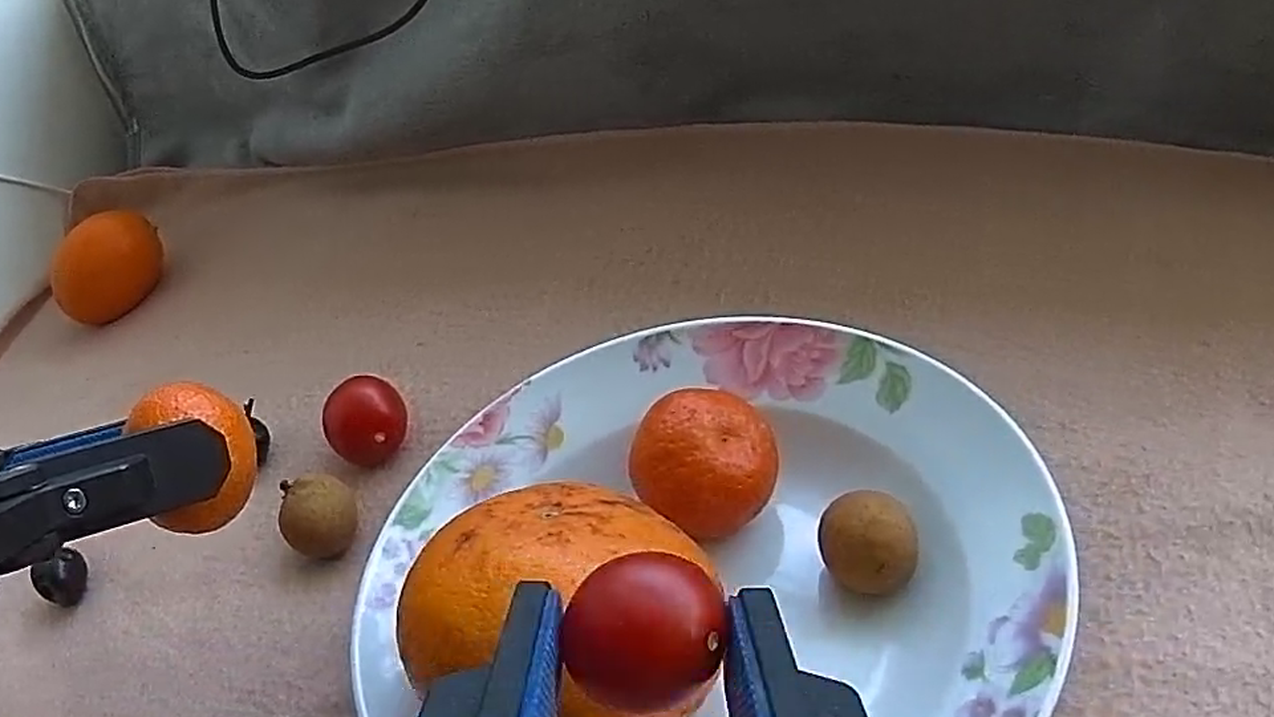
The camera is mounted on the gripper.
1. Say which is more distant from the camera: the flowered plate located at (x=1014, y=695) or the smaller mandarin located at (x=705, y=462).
the smaller mandarin
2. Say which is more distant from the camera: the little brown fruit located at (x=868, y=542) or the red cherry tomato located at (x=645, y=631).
the little brown fruit
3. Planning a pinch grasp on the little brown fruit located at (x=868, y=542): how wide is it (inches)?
approximately 1.0 in
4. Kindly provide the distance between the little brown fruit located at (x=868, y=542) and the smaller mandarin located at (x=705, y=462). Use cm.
approximately 4.7 cm
